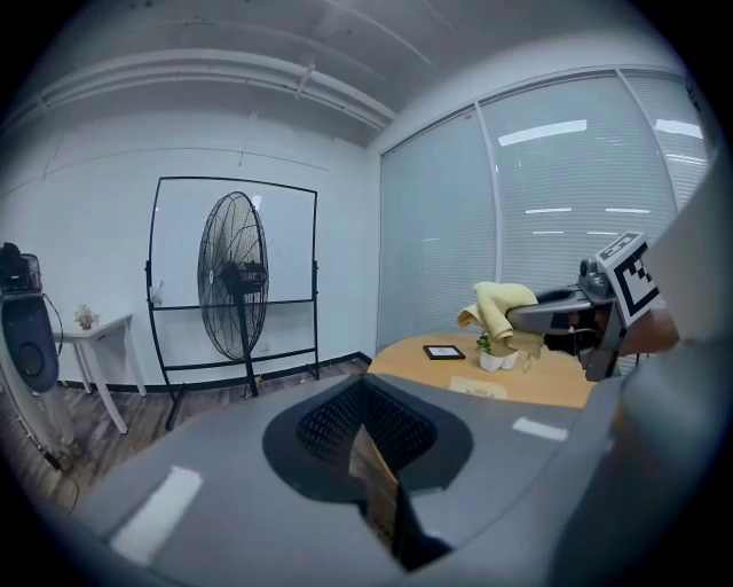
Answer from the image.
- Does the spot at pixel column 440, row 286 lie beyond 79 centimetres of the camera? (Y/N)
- Y
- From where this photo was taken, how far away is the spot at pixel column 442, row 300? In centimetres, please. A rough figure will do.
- 121 centimetres
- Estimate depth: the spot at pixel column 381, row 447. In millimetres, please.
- 83 millimetres
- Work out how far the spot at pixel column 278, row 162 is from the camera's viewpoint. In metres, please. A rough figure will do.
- 1.34 metres
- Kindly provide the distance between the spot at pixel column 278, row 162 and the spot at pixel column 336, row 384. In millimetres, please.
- 1971 millimetres
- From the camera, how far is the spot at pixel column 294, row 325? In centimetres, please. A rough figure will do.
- 158 centimetres
